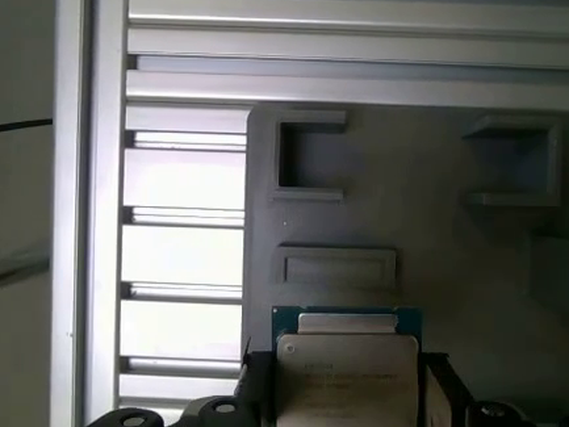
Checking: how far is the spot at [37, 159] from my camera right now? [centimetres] approximately 111.7 centimetres
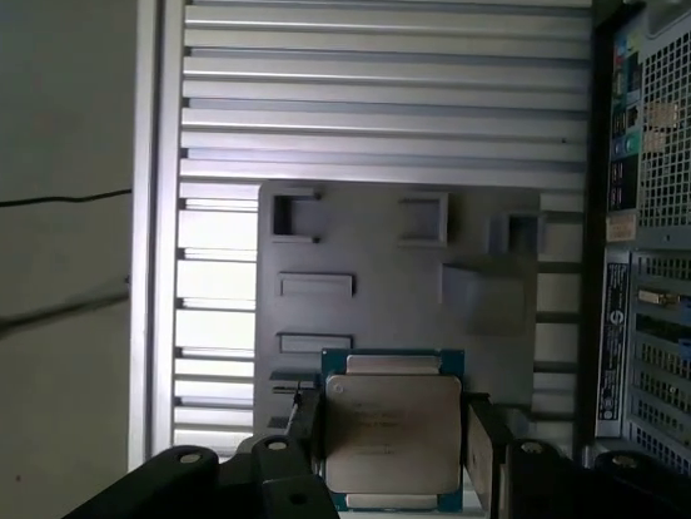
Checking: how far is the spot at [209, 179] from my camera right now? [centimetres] approximately 39.2 centimetres
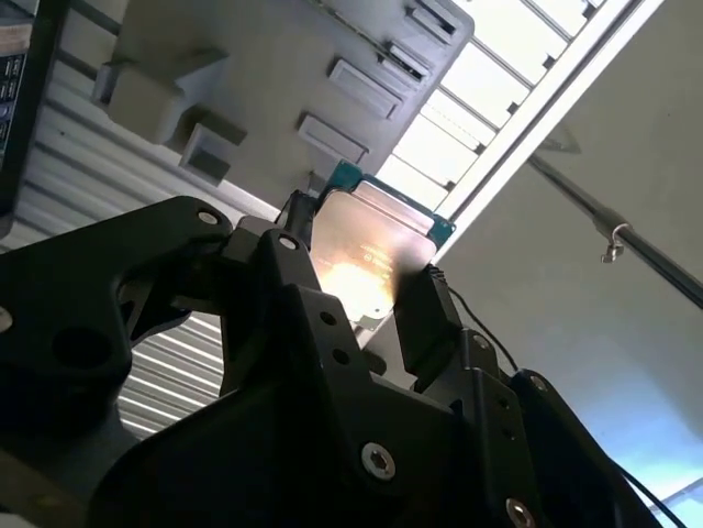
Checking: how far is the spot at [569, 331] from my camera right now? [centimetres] approximately 155.9 centimetres
